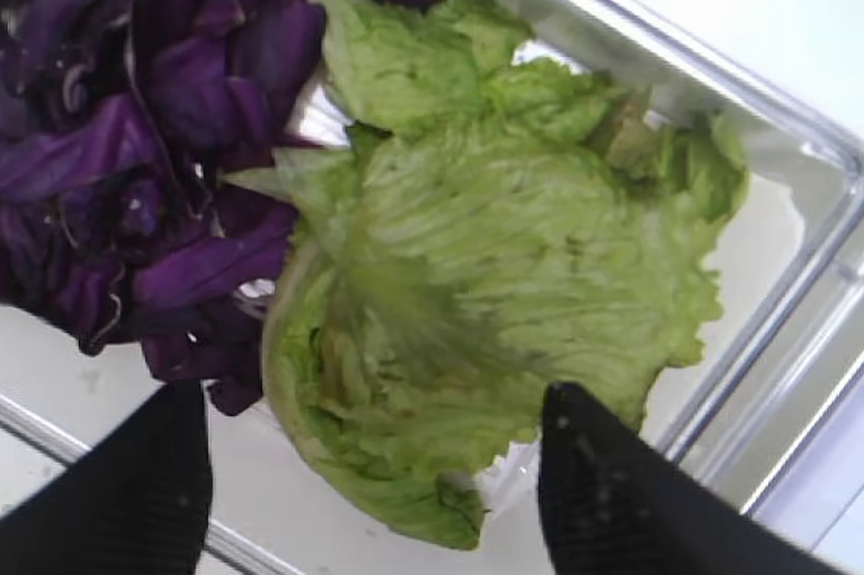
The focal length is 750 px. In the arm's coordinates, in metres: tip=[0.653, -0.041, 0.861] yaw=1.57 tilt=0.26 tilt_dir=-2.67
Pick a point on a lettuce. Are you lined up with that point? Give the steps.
Lettuce: pixel (496, 287)
Going straight down, the gripper lands at: (396, 359)
Error right in the image ≈ 0.021 m
Error up in the image ≈ 0.017 m
Image right, in the arm's axes = (cos(yaw), sin(yaw)) = (cos(1.57), sin(1.57)) = (0.001, 1.000)
Image up, in the arm's axes = (-sin(yaw), cos(yaw)) = (-1.000, 0.001)
Move = error right * image right + error up * image up = 0.021 * (0.001, 1.000) + 0.017 * (-1.000, 0.001) = (-0.017, 0.021) m
Goal = tip + move = (0.653, -0.041) + (-0.017, 0.021) = (0.636, -0.020) m
Length of the move = sqrt((-0.017)^2 + 0.021^2) = 0.027 m
Lined up (within 0.02 m)? 0.027 >= 0.02, so no
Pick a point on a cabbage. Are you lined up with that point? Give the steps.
Cabbage: pixel (94, 117)
Going straight down, the gripper lands at: (396, 359)
Error right in the image ≈ -0.070 m
Error up in the image ≈ 0.050 m
Image right, in the arm's axes = (cos(yaw), sin(yaw)) = (cos(1.57), sin(1.57)) = (0.001, 1.000)
Image up, in the arm's axes = (-sin(yaw), cos(yaw)) = (-1.000, 0.001)
Move = error right * image right + error up * image up = -0.070 * (0.001, 1.000) + 0.050 * (-1.000, 0.001) = (-0.050, -0.070) m
Goal = tip + move = (0.653, -0.041) + (-0.050, -0.070) = (0.603, -0.111) m
Length of the move = sqrt((-0.050)^2 + (-0.070)^2) = 0.086 m
Lined up (within 0.02 m)? 0.086 >= 0.02, so no
